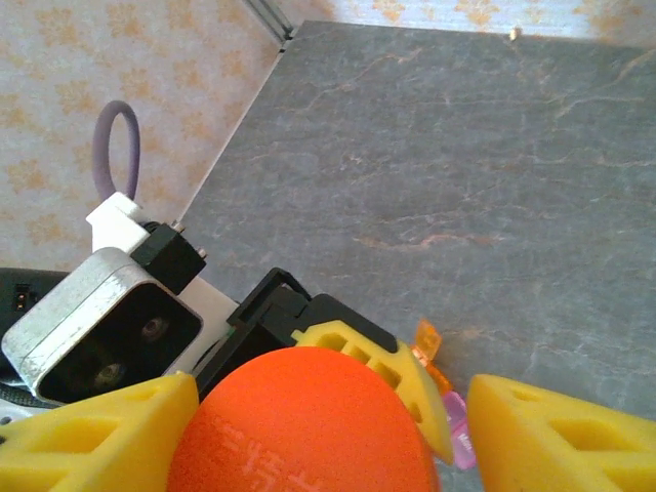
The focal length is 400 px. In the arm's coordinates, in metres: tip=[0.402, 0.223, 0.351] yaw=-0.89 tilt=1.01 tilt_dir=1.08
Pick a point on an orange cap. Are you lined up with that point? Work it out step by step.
Orange cap: pixel (303, 419)
Where the gripper would land, going straight down: (333, 393)
Gap right in the picture ≈ 0.005 m, ignoring height (the point only appears left of the landing spot because of the viewpoint)
Gap up in the picture ≈ -0.007 m
Picture right, in the arm's axes = (cos(yaw), sin(yaw)) = (cos(-0.89), sin(-0.89)) = (0.629, -0.777)
Picture up, in the arm's axes = (-sin(yaw), cos(yaw)) = (0.777, 0.629)
Move = gap right × picture right + gap up × picture up = 0.005 × (0.629, -0.777) + (-0.007) × (0.777, 0.629) = (-0.002, -0.008) m
Goal = tip + move = (0.402, 0.223) + (-0.002, -0.008) = (0.400, 0.215) m
Distance to move = √((-0.002)² + (-0.008)²) = 0.008 m
Lined up (within 0.02 m)? 0.008 < 0.02, so yes
